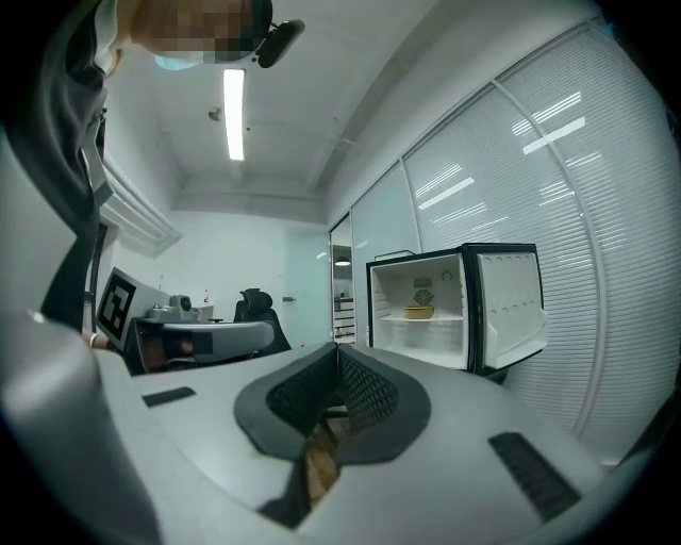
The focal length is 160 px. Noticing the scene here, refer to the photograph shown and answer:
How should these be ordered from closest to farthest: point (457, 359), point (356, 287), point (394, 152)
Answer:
point (457, 359)
point (394, 152)
point (356, 287)

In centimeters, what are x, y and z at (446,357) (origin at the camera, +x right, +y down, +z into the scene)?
(47.8, 40.2, 59.9)

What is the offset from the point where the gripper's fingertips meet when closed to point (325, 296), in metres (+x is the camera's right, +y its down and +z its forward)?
(-0.282, 0.457, 2.792)

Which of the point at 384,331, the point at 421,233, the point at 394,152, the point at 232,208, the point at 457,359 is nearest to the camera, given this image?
the point at 457,359

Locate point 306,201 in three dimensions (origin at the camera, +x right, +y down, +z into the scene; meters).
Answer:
(-0.702, -1.388, 3.157)

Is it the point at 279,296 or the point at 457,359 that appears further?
the point at 279,296

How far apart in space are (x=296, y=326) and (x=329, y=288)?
0.889 meters

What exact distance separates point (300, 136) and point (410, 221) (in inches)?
87.82

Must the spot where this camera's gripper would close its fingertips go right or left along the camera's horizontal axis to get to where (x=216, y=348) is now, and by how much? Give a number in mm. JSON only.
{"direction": "left", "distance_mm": 87}

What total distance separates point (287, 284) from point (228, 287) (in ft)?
3.217

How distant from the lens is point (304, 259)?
2.890 metres

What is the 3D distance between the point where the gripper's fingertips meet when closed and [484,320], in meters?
0.564

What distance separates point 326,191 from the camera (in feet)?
10.914

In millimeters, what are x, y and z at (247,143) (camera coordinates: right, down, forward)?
(-1510, -2030, 1990)

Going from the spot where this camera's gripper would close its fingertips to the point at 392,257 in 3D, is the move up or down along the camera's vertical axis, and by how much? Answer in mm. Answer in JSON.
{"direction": "up", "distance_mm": 105}

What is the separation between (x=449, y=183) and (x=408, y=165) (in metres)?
0.540

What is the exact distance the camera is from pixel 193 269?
2049 millimetres

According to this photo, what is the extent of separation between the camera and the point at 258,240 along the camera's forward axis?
8.550 feet

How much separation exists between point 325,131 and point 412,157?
63.50 inches

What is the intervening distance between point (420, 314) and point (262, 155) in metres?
3.245

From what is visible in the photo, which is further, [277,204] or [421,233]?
[277,204]

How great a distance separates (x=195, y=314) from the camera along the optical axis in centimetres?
167.6

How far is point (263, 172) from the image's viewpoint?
2.723 metres

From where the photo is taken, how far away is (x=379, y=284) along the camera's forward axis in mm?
755

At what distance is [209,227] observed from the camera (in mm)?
2277

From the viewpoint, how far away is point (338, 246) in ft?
10.139

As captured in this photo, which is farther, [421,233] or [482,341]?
[421,233]
